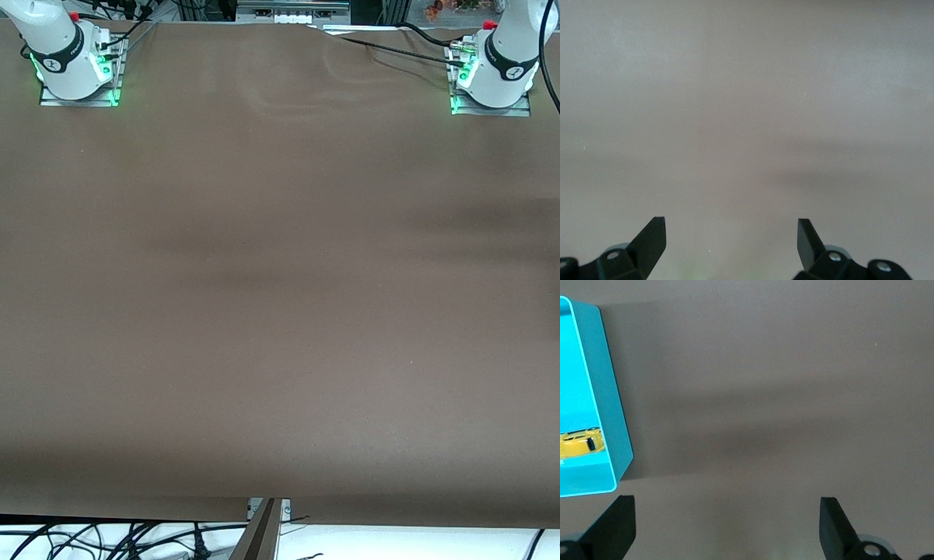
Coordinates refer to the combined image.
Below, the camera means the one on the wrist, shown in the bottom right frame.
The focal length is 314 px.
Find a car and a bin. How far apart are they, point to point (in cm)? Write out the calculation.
Car: pixel (576, 444), depth: about 57.5 cm
Bin: pixel (609, 404), depth: about 54.0 cm
Difference in the image plane: about 10.9 cm
Depth difference = 57.5 - 54.0 = 3.5 cm
Total distance = sqrt(difference in the image plane^2 + depth difference^2) = sqrt(10.9^2 + 3.5^2) = 11.4 cm
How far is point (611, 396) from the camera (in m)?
0.551
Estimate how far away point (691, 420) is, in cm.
59.9
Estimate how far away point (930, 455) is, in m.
0.609
